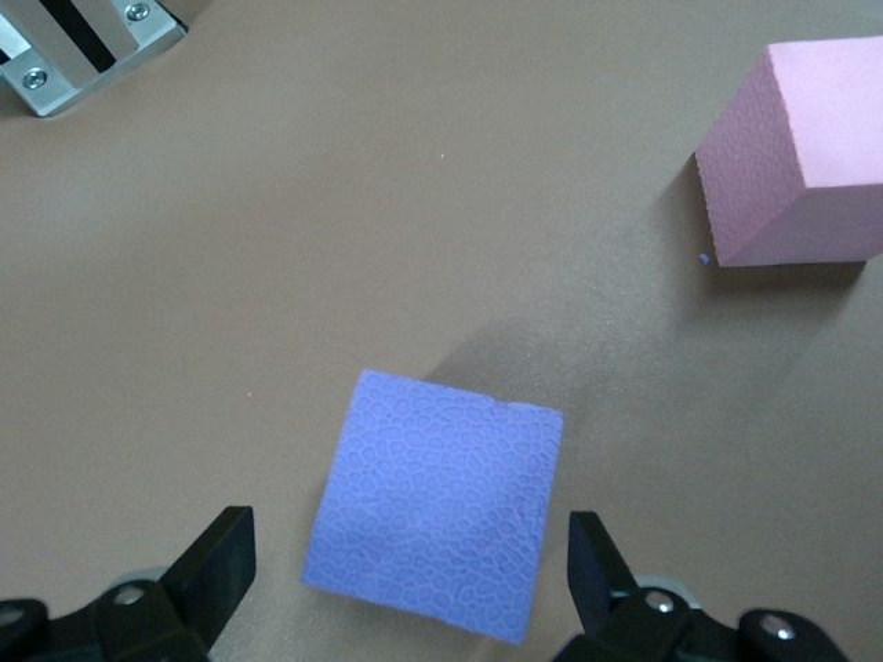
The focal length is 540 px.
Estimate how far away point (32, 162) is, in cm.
25.1
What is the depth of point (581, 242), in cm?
23.0
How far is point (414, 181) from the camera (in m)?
0.241
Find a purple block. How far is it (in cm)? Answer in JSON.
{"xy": [435, 517], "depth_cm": 14.0}
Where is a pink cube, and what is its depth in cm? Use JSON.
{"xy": [800, 152], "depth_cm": 17.2}
